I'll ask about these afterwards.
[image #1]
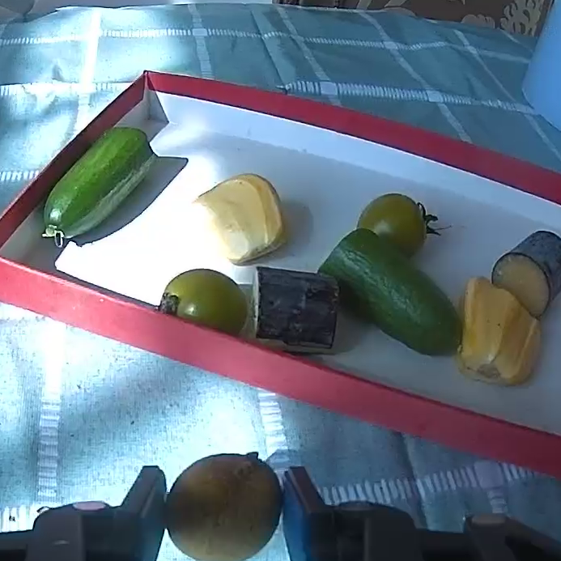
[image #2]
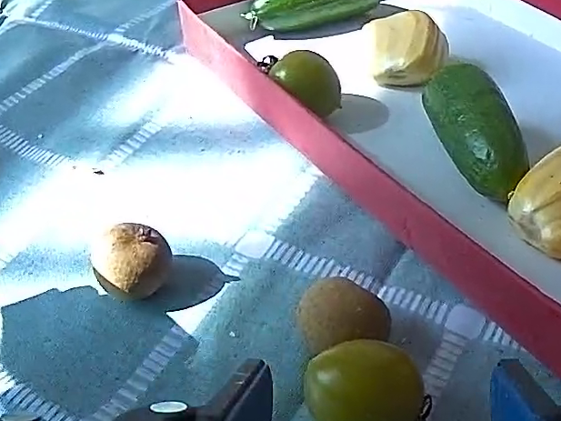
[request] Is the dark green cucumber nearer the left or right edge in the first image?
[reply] right
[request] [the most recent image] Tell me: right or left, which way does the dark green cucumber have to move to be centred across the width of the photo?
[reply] left
